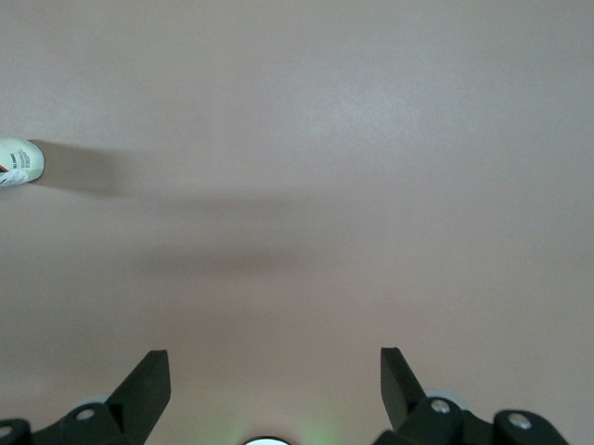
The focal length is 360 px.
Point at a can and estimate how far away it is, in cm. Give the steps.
Position in the image: (19, 161)
Endpoints: (22, 139), (22, 183)
Size in the image = 183 - 139 = 44 px
Physical size ≈ 6.9 cm
Depth = focal length * physical size / size in the image = 360 * 6.9 / 44 = 56.5 cm
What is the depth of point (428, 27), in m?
0.543
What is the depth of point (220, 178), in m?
0.598
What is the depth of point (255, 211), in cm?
60.9
